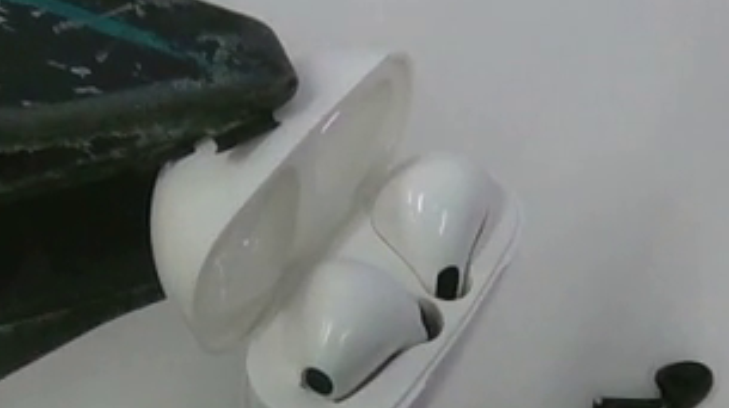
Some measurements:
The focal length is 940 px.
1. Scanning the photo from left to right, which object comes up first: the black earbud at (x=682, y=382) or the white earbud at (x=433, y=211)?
The white earbud
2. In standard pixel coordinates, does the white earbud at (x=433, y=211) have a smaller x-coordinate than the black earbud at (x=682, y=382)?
Yes
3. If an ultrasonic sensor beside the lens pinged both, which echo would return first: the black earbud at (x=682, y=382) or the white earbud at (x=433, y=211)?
The white earbud
